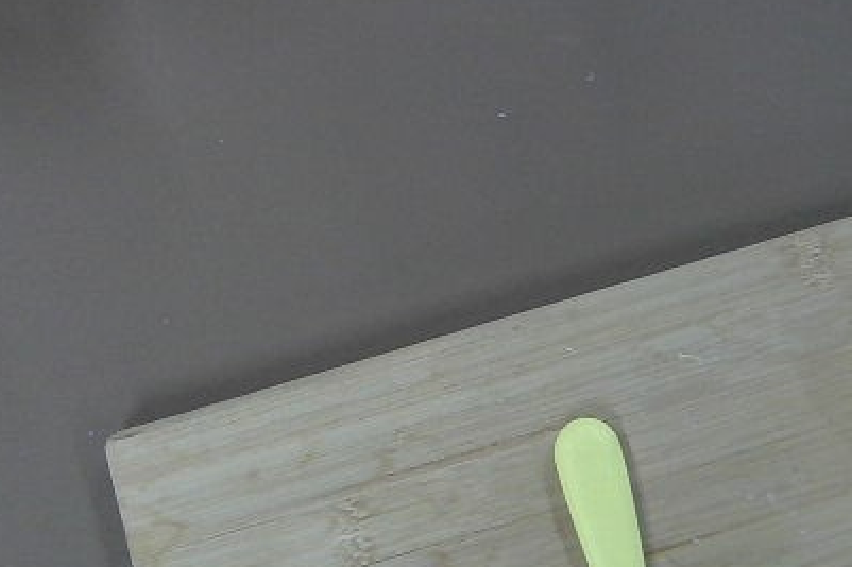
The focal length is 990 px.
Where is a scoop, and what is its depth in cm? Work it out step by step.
Pixel: (589, 461)
Edge pixels: (586, 559), (640, 546)
Size in pixels = sqrt((640 - 586)^2 + (559 - 546)^2) = 56 px
Physical size ≈ 1.8 cm
Depth = focal length * physical size / size in pixels = 990 * 1.8 / 56 = 31.8 cm
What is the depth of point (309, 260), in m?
0.35
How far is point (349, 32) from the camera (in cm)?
36.2
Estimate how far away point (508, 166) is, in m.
0.36
